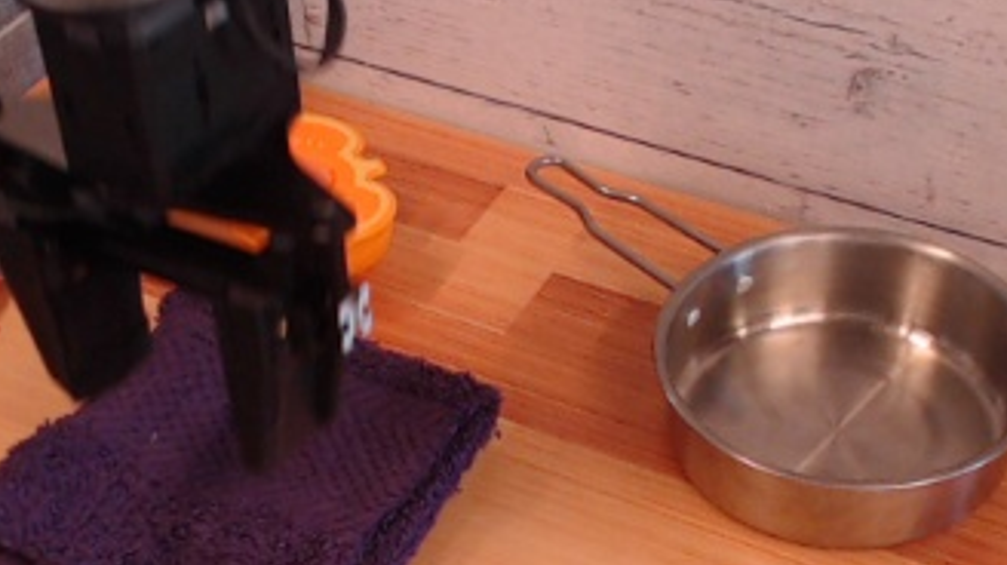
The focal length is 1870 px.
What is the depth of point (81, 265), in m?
0.42
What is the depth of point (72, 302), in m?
0.42
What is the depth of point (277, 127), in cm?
39.7
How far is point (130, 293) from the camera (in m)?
0.44
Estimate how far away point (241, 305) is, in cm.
37.7
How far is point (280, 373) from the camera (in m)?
0.39
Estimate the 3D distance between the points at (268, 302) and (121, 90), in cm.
5.0
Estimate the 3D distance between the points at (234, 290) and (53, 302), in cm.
5.9
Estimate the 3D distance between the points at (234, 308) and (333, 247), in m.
0.03
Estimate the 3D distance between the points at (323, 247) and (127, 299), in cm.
8.3
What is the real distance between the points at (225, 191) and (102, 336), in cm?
7.1
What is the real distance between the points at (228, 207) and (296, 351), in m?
0.03
